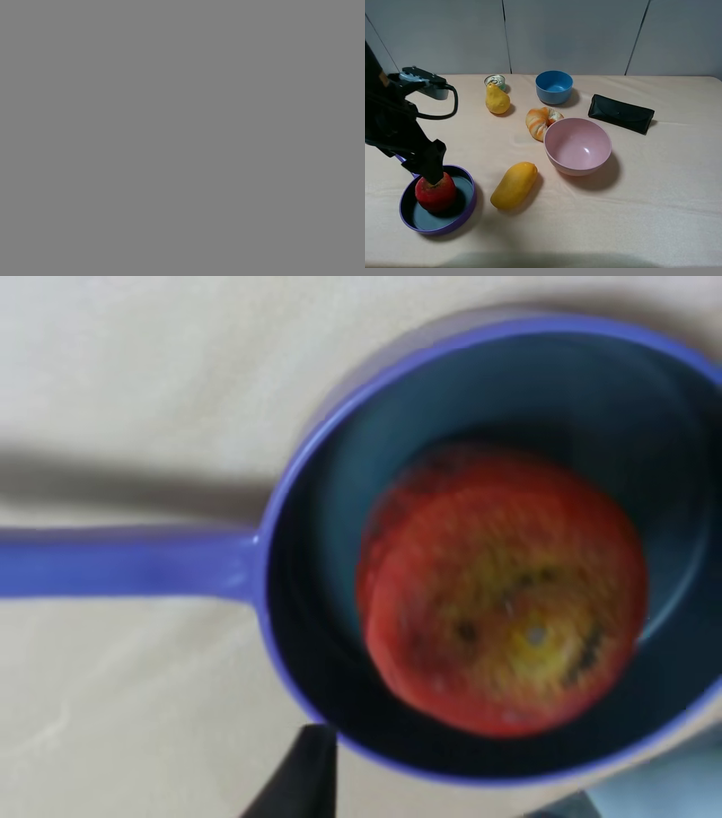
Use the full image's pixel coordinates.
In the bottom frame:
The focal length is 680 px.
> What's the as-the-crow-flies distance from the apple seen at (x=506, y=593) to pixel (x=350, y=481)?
Roughly 6.7 cm
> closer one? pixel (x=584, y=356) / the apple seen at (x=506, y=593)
The apple seen at (x=506, y=593)
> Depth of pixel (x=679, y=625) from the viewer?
Roughly 22.0 cm
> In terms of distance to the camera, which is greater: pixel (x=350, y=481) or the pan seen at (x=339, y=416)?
Pixel (x=350, y=481)
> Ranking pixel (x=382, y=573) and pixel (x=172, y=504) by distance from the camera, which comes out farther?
Pixel (x=172, y=504)
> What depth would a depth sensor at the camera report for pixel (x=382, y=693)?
Roughly 22.7 cm
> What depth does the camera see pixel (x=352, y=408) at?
Roughly 15.6 cm
